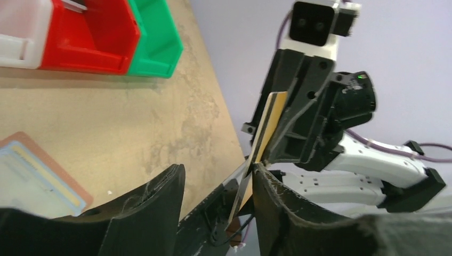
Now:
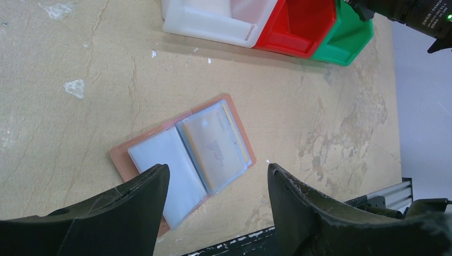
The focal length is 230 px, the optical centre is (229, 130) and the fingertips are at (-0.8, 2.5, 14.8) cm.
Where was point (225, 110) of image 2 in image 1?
[21, 154]
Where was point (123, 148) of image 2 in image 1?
out of view
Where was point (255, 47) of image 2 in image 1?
[43, 68]
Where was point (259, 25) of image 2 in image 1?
[35, 39]
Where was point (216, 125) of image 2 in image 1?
[9, 178]
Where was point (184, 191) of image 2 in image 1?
out of view
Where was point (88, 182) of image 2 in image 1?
out of view
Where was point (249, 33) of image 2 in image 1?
[23, 51]
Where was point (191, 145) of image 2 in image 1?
out of view
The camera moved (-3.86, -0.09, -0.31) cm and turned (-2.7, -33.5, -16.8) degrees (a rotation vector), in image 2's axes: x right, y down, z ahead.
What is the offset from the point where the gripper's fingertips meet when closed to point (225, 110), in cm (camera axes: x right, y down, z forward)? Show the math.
Match in image 1: (21, 154)
Lens distortion: small
Without the rotation = (21, 154) rotated by (2.7, 33.5, 16.8) degrees = (195, 109)
Disparity in x = 195 − 225 = -30 px
Pixels from centre = 195 − 229 = -34 px
Depth = (focal length × move right − pixels from centre × move ahead) / disparity = (230 × (-3.86) − (-34) × (-0.31)) / (-30) = (-887.8 − 10.54) / (-30) = -898.34 / (-30) = 29.9 cm
Right of the camera = (x − centre x) × depth / focal length = (225 − 229) × 29.9 / 230 = -0.5 cm
Down from the camera = (y − centre y) × depth / focal length = (110 − 130) × 29.9 / 230 = -2.6 cm
From the fingertips = (right, down, depth) − fingertips = (-0.5, -2.6, 29.9) − (-0.8, 2.5, 14.8) = (0.3, -5.1, 15.1) cm
If I closed now, would that point be between the fingertips? no
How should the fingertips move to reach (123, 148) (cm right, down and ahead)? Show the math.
Match in image 1: out of view, so can't triangulate
Depth by eye ≈ 22.1 cm
Right of the camera = (x − centre x) × depth / focal length = (123 − 229) × 22.1 / 230 = -10.2 cm
Down from the camera = (y − centre y) × depth / focal length = (148 − 130) × 22.1 / 230 = 1.7 cm
From the fingertips = (right, down, depth) − fingertips = (-10.2, 1.7, 22.1) − (-0.8, 2.5, 14.8) = (-9.4, -0.8, 7.3) cm
If I closed now, would that point be between the fingertips? no
